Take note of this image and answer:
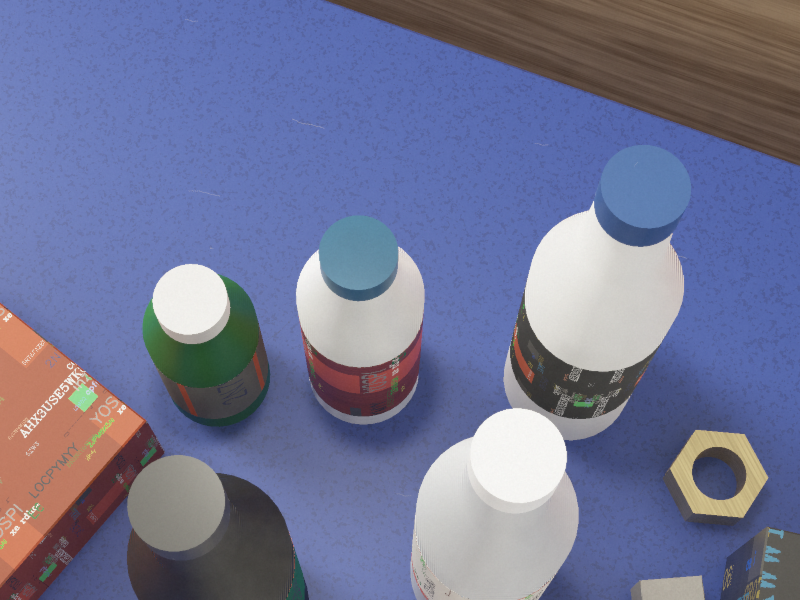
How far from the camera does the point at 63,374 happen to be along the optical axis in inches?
25.89

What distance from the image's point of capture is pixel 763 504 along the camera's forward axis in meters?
0.703

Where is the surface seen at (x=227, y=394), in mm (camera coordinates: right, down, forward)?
(-75, 41, 666)

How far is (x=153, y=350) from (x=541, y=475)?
0.737 ft

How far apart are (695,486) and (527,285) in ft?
0.482

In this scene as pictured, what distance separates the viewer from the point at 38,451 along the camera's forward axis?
0.647 metres

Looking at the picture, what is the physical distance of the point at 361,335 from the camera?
23.60 inches

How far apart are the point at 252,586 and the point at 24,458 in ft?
0.522

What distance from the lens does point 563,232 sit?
574mm

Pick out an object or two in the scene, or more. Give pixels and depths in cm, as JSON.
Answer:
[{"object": "nut", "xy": [735, 458], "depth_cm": 69.5}]

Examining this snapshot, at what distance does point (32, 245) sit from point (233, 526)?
11.52 inches

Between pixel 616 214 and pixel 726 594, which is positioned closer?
pixel 616 214

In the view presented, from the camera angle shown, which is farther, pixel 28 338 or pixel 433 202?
pixel 433 202

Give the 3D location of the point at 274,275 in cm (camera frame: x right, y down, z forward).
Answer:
(-6.1, -1.2, 73.7)

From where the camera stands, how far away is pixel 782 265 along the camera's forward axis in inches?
29.19

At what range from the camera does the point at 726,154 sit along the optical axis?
76.0 cm

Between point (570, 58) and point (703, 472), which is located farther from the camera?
point (570, 58)

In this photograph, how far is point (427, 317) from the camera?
2.399ft
